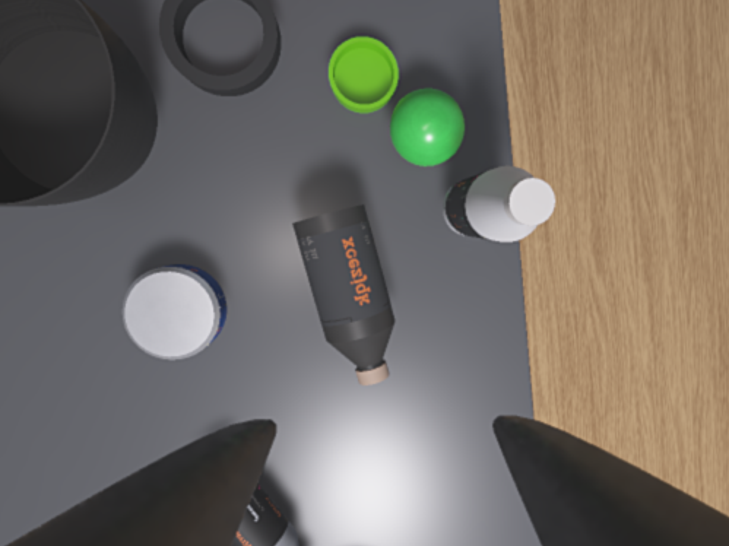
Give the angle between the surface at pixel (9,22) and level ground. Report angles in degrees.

78

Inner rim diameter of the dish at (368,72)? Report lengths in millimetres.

55

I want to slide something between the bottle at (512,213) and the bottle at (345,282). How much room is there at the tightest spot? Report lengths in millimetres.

73

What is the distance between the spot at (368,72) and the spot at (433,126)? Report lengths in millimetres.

101

